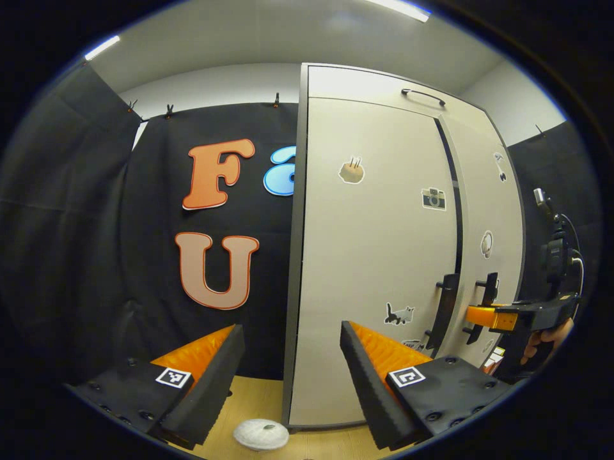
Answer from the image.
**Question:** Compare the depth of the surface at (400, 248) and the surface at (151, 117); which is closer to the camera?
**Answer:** surface at (400, 248)

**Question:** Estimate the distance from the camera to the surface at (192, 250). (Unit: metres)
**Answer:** 0.693

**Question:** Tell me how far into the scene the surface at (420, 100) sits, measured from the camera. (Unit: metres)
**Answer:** 0.309

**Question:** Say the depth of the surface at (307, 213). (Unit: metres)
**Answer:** 0.285

